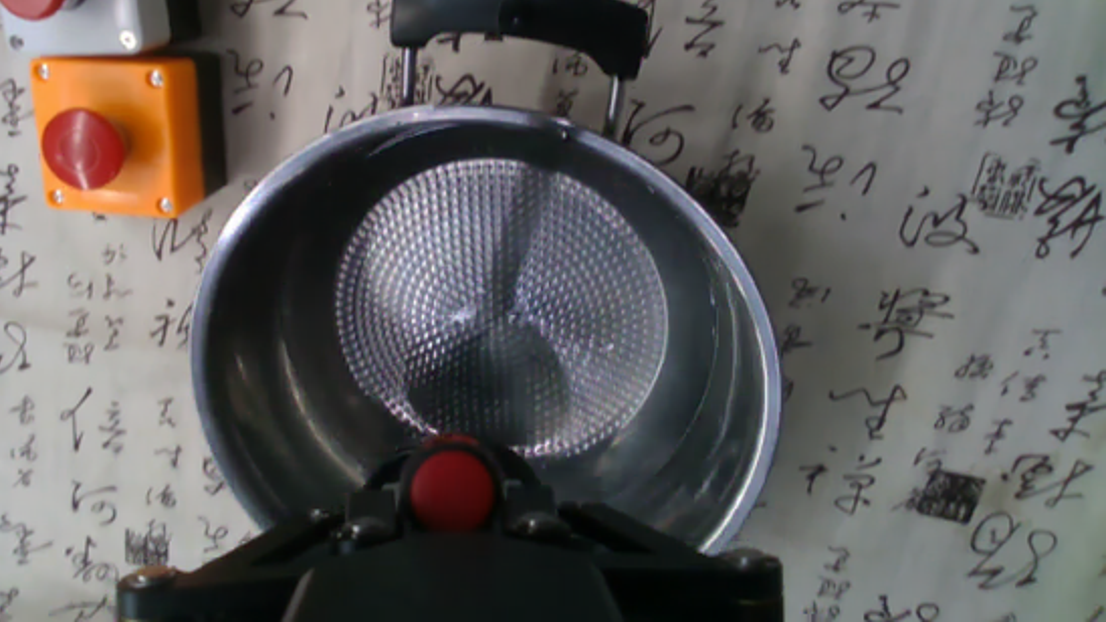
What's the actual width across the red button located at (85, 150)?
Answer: 3.9 cm
